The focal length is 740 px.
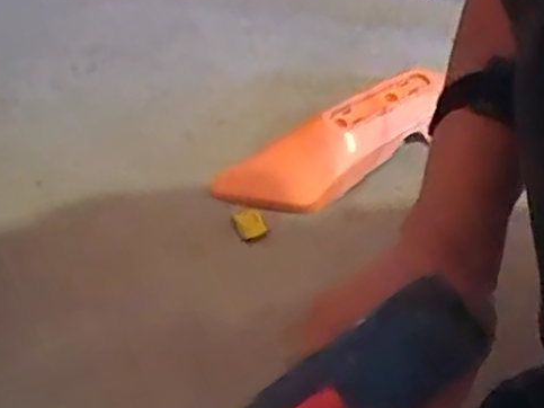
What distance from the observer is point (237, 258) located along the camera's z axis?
0.715m

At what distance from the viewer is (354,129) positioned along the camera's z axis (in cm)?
77.7

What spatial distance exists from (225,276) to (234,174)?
0.468 feet

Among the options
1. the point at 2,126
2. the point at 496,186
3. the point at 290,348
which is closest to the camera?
the point at 496,186

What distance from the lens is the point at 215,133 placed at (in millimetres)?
1410

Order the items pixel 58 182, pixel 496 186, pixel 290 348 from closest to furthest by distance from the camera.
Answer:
pixel 496 186, pixel 290 348, pixel 58 182

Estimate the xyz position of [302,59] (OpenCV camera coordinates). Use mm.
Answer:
(58, -277, 1414)

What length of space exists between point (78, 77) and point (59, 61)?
3.9 centimetres

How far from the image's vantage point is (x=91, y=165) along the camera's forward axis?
4.032ft

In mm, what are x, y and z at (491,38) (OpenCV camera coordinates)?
(126, -94, 422)

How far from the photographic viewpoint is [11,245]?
0.665 metres

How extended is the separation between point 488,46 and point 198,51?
925 mm

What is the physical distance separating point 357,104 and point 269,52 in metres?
0.581

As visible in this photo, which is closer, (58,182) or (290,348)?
(290,348)

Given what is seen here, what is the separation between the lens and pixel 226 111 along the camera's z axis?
4.579ft

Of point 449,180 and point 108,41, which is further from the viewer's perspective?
point 108,41

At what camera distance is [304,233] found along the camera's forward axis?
0.736m

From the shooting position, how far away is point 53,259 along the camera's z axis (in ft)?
2.175

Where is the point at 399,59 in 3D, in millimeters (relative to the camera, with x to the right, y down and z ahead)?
(266, -302, 1540)

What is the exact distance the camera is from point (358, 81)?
4.923 ft

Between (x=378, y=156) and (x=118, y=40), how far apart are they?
579mm

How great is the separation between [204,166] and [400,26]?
0.500m

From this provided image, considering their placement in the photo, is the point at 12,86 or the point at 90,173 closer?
the point at 12,86
